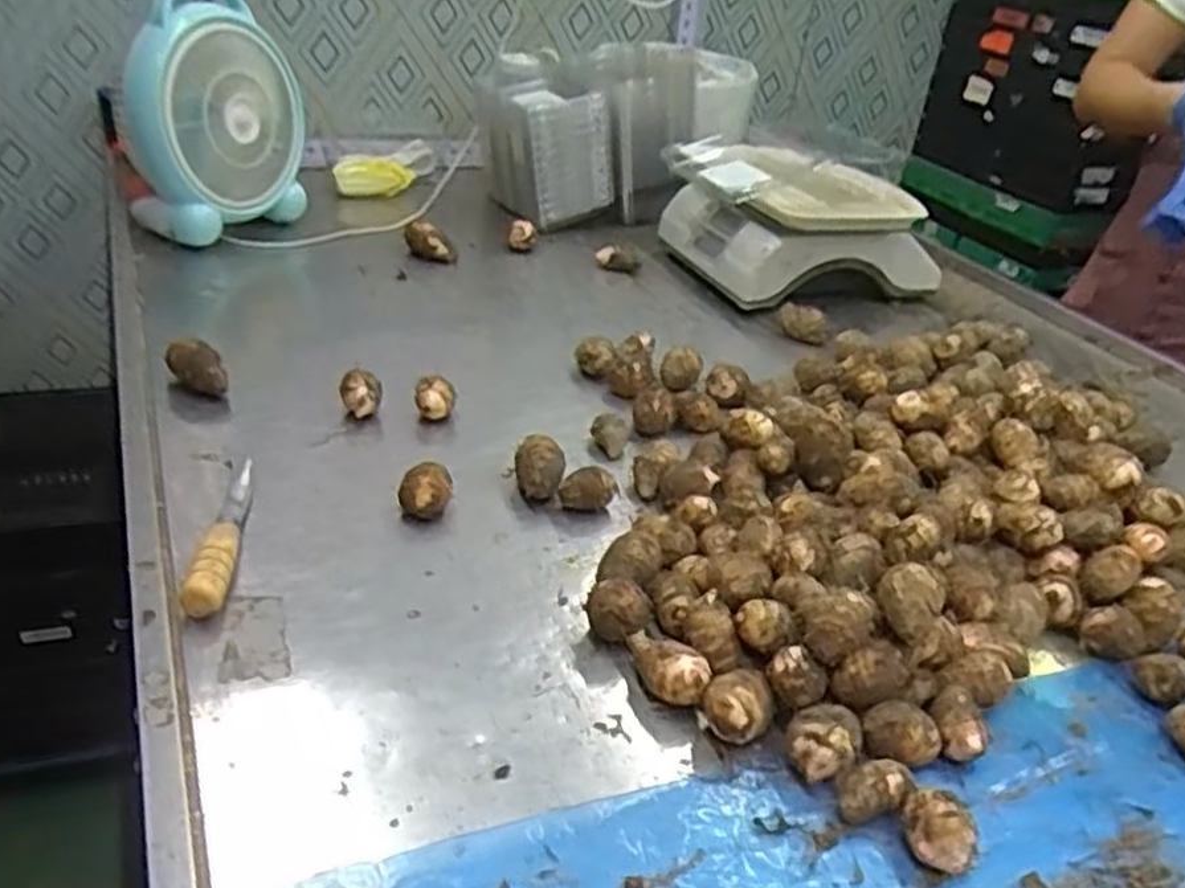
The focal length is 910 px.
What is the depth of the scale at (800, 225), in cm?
114.4
